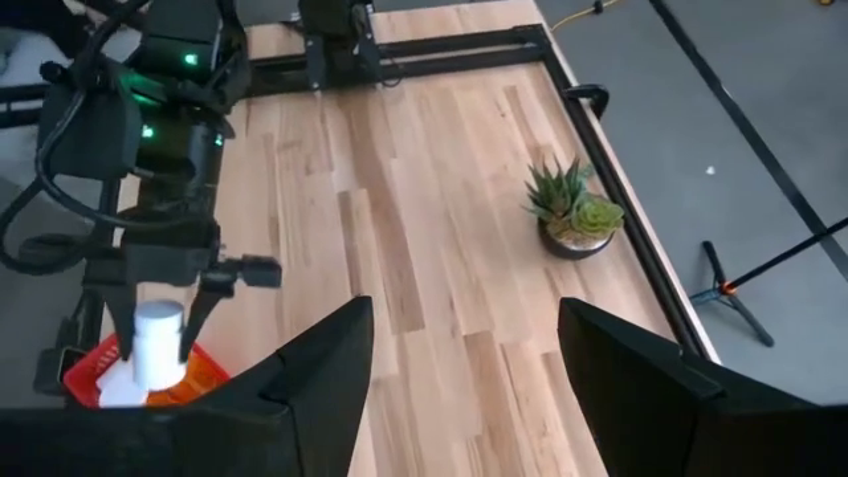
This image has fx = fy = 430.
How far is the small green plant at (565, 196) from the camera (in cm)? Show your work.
Actual size ≈ 12.1 cm
Endpoints: (541, 165), (599, 240)
Apparent size = sqrt((599 - 541)^2 + (240 - 165)^2) = 95 px
Depth = focal length * actual size / apparent size = 430 * 12.1 / 95 = 54.8 cm
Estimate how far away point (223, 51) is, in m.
0.345
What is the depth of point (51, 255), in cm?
31.1
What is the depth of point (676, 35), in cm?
219.2
